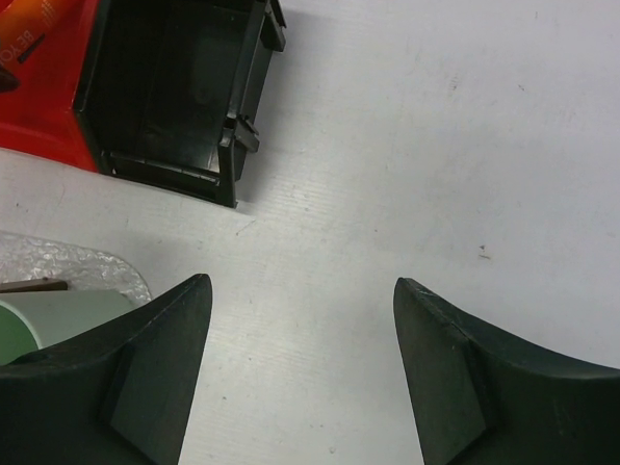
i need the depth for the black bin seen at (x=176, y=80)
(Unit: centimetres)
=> 36.3
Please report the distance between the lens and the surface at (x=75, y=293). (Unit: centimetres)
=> 30.7
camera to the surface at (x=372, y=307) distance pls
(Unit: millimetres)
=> 344
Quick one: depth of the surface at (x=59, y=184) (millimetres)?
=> 374
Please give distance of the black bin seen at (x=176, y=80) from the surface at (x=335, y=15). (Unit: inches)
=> 5.9
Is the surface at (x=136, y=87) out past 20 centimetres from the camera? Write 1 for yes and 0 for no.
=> 1
